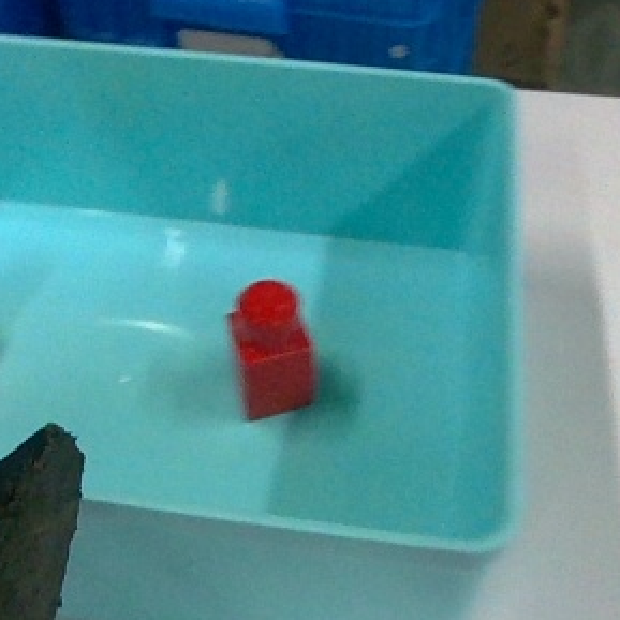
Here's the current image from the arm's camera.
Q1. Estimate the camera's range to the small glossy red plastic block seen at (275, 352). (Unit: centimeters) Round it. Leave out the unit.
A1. 36

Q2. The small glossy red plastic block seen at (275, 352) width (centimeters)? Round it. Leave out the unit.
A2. 3

